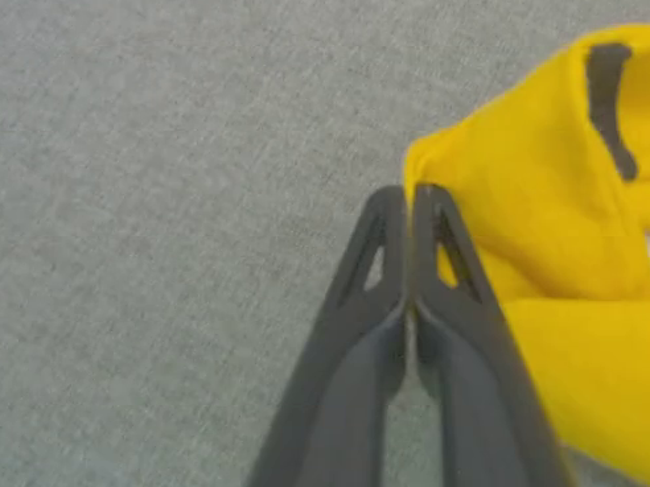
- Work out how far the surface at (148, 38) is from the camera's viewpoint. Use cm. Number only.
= 21.2
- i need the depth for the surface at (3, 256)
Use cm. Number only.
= 19.0
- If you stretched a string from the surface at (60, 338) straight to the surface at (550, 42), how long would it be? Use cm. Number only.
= 16.4
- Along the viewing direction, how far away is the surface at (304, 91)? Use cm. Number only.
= 19.5
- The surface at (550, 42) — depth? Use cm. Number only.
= 19.1
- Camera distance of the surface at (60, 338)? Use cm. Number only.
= 18.0
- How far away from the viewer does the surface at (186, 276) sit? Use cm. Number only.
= 17.9
